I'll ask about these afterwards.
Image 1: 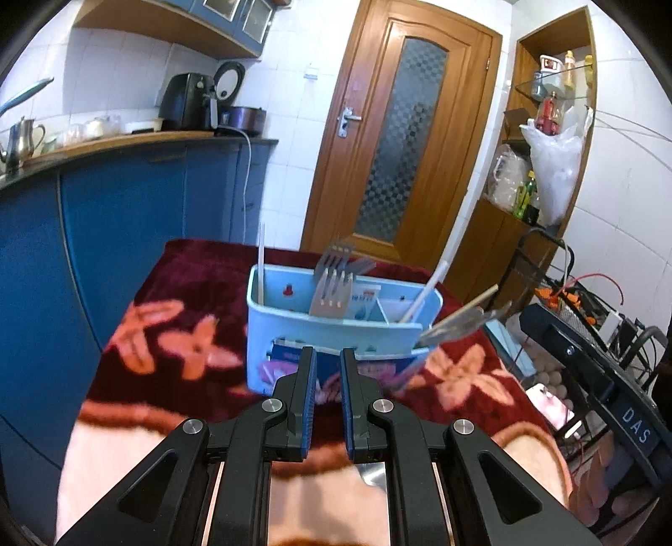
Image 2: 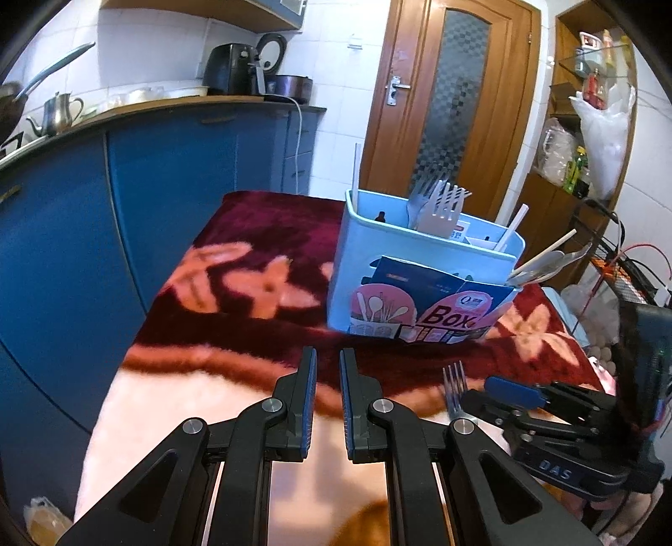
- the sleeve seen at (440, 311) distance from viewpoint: 194 millimeters.
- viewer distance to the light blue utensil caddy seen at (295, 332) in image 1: 191 millimeters.
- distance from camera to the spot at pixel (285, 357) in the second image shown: 200 millimeters.
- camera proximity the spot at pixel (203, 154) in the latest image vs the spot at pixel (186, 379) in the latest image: The spot at pixel (186, 379) in the latest image.
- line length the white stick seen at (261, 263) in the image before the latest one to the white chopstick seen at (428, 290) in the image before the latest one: 178 millimeters.
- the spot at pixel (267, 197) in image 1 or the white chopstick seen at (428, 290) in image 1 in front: The white chopstick seen at (428, 290) in image 1.
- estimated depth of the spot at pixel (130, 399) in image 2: 141 millimeters.
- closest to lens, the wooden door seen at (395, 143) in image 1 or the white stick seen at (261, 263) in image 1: The white stick.
